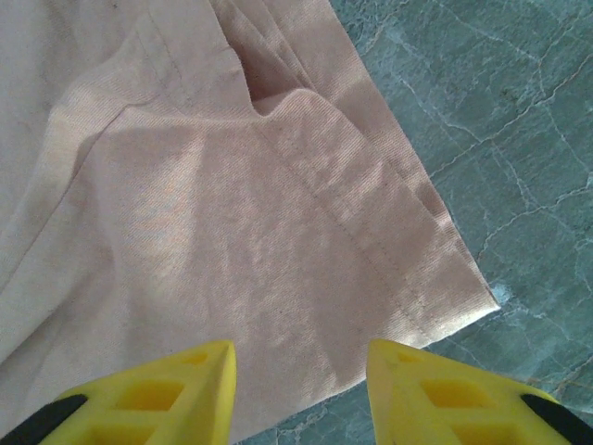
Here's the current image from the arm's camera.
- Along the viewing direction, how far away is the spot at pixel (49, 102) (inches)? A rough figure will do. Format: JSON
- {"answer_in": 6}
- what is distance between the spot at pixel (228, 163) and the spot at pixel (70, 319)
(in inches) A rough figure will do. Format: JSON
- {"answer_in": 4}
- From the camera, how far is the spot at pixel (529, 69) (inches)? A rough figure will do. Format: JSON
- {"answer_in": 5}
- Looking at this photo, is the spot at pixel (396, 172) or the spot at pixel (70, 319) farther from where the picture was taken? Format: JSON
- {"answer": "spot at pixel (70, 319)"}
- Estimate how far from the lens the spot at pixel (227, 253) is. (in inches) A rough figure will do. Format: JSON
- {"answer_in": 6}
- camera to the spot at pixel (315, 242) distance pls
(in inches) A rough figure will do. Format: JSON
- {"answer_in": 5}
